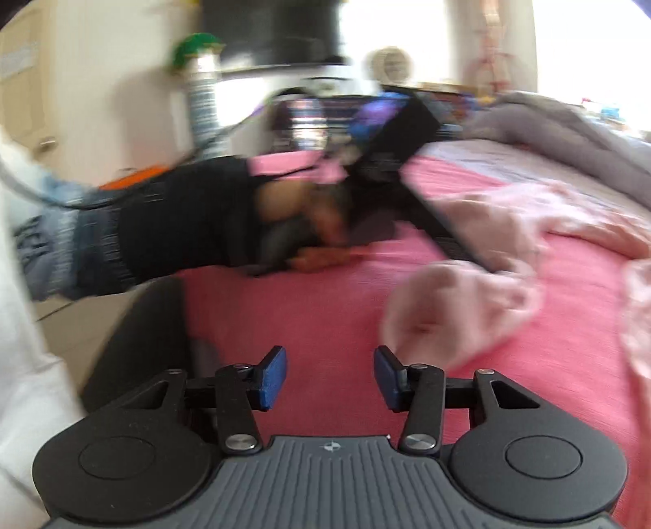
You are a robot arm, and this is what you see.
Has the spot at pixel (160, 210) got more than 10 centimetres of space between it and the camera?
yes

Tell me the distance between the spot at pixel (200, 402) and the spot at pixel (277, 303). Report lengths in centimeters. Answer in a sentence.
It comes to 16.0 centimetres.

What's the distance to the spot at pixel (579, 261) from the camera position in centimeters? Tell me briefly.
Depth: 28.1 centimetres.

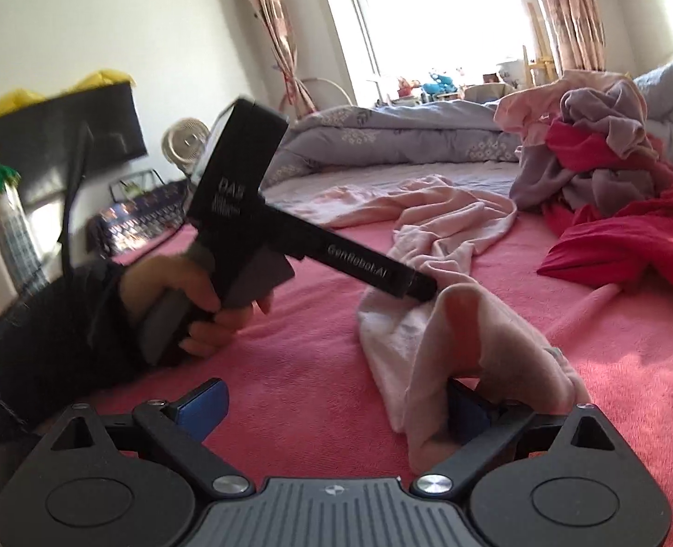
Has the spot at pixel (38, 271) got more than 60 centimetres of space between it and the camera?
yes

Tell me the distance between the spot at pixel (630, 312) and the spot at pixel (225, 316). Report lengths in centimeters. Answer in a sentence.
It comes to 28.4 centimetres.

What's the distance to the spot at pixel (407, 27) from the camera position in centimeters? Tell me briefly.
Depth: 254.1 centimetres.

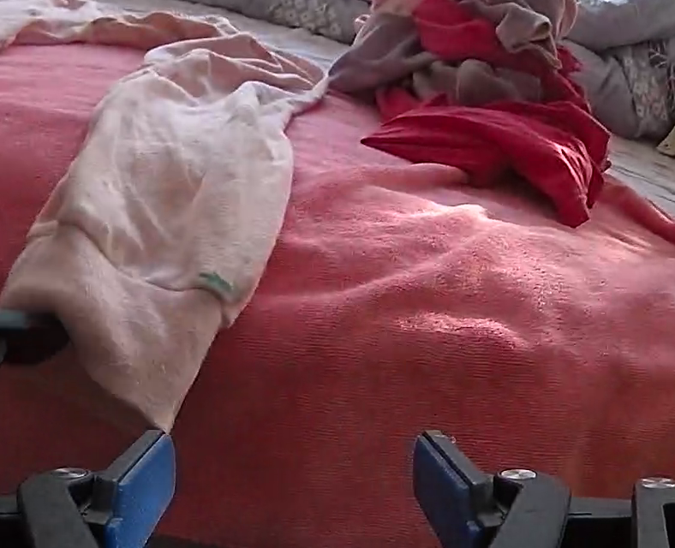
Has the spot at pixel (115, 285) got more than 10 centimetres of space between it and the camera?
yes

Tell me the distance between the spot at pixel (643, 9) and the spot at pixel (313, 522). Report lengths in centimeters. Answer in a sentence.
It comes to 124.4 centimetres.

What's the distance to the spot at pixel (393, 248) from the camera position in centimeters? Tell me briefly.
Depth: 26.2 centimetres.

